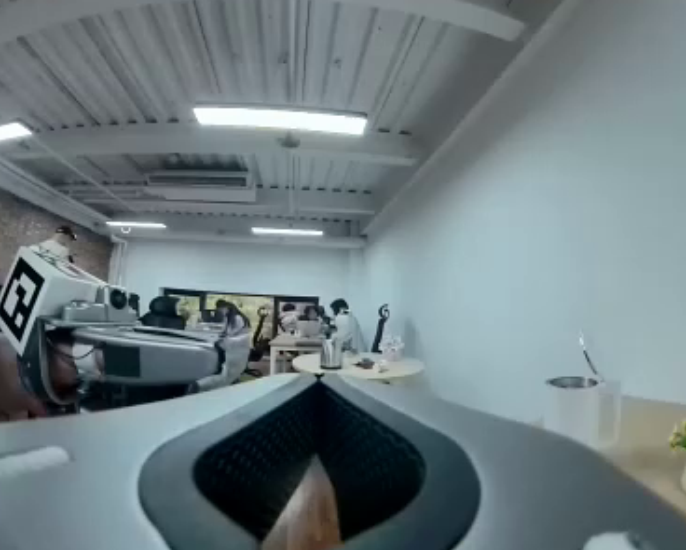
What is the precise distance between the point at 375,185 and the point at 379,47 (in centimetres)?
240.6

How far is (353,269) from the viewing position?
528.1cm

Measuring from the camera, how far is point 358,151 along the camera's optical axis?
8.585 ft

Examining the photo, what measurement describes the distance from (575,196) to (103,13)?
305.3 centimetres

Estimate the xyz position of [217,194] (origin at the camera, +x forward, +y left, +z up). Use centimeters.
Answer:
(344.1, 168.9, 106.0)

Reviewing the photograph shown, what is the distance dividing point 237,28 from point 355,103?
3.843 ft

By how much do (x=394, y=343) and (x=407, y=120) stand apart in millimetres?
2041

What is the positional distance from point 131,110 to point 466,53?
10.146 feet

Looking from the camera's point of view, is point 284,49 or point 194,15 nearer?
point 194,15

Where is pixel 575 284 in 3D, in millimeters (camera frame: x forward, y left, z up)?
(1219, -1164, -74)

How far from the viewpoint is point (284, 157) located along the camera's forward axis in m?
3.158

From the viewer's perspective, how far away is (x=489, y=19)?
3.396ft

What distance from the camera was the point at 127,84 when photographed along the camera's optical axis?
171.7 cm

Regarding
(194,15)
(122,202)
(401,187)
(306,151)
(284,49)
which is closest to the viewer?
(194,15)

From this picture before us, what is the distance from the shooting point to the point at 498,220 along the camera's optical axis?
1.793m

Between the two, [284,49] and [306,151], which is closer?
[284,49]

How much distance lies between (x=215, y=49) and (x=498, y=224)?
2.393 metres

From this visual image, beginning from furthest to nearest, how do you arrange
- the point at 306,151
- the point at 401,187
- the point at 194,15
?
the point at 401,187 → the point at 306,151 → the point at 194,15

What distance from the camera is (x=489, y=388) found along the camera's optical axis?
1886 mm

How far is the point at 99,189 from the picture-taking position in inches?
135.23

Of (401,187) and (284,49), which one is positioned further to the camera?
(401,187)

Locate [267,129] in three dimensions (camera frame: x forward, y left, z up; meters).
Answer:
(2.402, 0.712, 1.387)

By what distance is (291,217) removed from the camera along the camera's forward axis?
4.884 m
